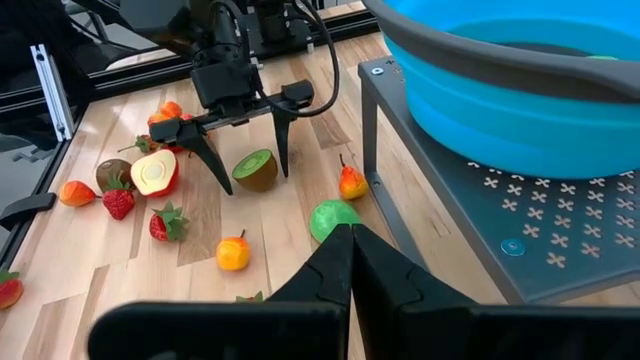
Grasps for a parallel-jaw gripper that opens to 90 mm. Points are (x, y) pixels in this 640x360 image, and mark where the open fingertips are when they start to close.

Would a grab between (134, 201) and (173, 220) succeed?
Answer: No

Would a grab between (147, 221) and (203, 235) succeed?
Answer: Yes

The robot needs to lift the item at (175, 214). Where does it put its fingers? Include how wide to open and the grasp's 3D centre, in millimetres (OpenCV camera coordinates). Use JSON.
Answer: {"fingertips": [[147, 247], [196, 213]], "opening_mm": 59, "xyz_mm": [-158, 51, 346]}

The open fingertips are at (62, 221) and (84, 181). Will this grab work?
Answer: Yes

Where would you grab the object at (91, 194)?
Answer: [[69, 216], [90, 184]]

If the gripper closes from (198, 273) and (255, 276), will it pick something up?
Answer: No

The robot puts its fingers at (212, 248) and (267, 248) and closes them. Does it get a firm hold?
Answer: Yes

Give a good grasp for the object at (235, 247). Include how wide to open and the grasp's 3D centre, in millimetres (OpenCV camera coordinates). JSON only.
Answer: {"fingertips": [[211, 275], [259, 244]], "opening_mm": 53, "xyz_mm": [-82, 74, 313]}

